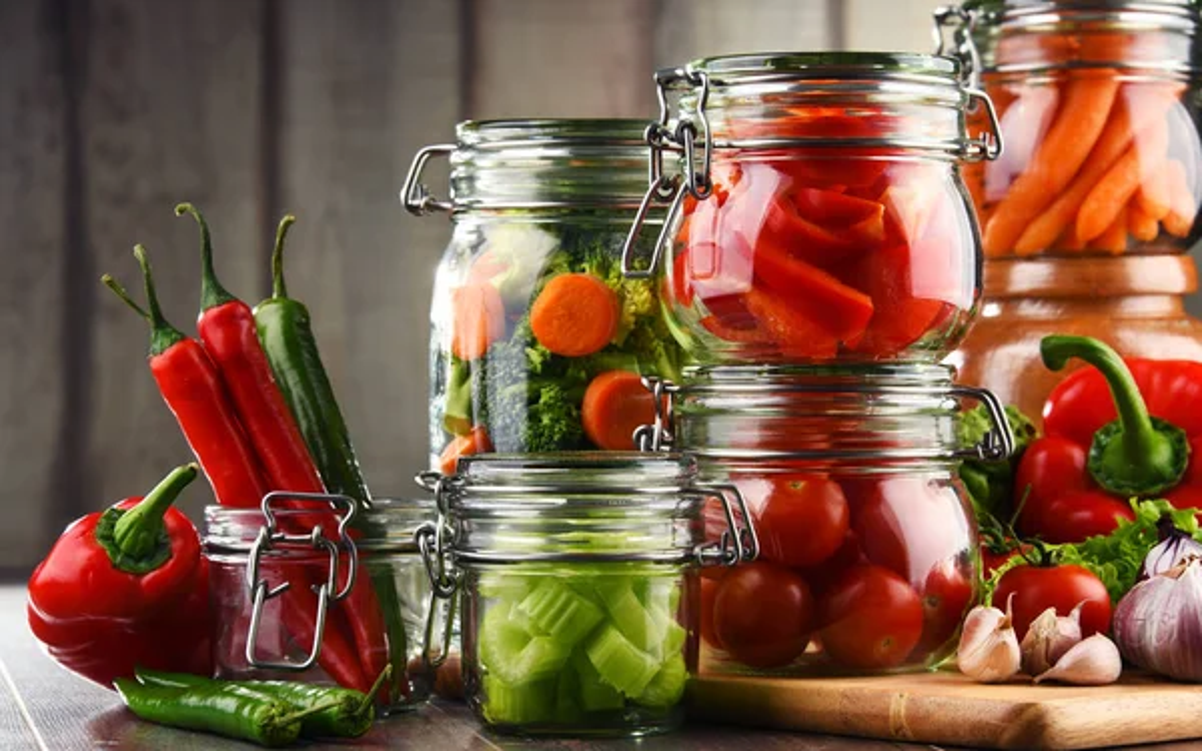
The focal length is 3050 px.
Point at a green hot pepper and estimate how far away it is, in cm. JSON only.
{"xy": [323, 427], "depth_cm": 105.1}
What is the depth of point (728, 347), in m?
1.01
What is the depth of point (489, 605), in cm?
95.9
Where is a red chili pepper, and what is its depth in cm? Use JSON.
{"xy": [277, 453], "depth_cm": 102.7}
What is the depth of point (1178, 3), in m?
1.24
